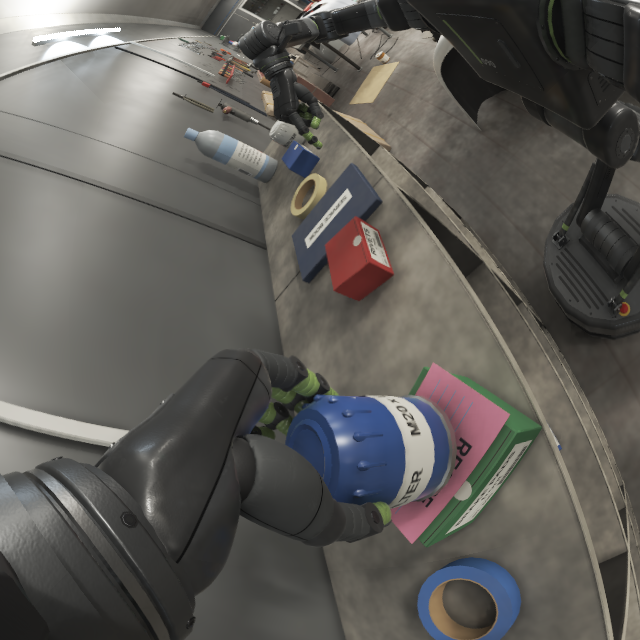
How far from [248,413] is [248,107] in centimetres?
221.2

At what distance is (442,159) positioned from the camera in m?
1.80

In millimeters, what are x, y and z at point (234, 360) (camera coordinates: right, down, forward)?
(-34, 16, 124)

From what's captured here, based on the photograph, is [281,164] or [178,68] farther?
[178,68]

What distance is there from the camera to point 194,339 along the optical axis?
0.48 meters

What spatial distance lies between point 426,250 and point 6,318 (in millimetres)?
569

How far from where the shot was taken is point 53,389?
0.29 m

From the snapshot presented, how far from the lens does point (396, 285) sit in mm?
408

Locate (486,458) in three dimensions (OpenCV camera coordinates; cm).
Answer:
(11.3, 9.4, 18.3)

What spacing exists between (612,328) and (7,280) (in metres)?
1.47

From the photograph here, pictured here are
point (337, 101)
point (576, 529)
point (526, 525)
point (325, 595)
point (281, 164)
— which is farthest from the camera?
point (337, 101)

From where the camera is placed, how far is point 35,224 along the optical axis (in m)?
0.38

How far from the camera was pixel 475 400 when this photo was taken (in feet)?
0.66

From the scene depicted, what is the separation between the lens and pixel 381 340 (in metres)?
0.41

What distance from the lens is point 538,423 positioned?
0.740 feet

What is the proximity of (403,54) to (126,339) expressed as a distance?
11.942 ft

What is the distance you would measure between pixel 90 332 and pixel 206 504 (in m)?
0.42

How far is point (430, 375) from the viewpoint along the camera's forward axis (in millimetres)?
237

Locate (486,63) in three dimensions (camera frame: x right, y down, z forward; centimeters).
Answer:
(27.5, -42.3, 35.5)

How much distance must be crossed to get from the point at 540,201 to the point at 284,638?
1774mm

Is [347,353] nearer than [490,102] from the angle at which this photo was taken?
Yes

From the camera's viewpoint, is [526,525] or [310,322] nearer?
[526,525]

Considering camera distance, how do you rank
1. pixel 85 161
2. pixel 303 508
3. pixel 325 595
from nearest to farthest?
pixel 303 508, pixel 325 595, pixel 85 161
